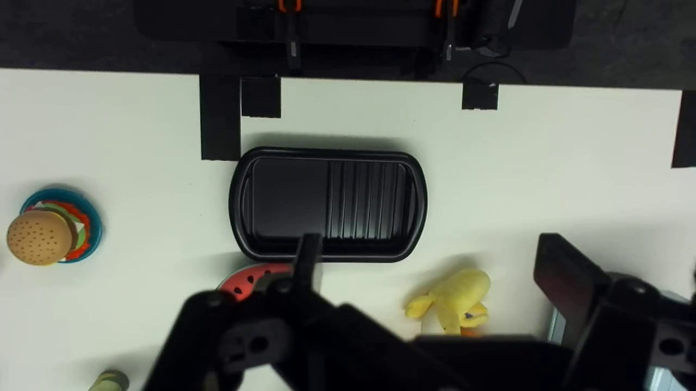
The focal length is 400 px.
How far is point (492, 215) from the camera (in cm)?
58.2
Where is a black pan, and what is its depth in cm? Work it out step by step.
Location: (326, 203)
Endpoints: (228, 203), (427, 205)
Span in pixels = √((427 − 228)² + (205 − 203)²) = 199 px
Actual span ≈ 26.4 cm
Depth = focal length × actual span ÷ span in pixels = 400 × 26.4 ÷ 199 = 53.1 cm
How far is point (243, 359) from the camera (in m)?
0.113
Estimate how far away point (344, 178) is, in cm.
53.8
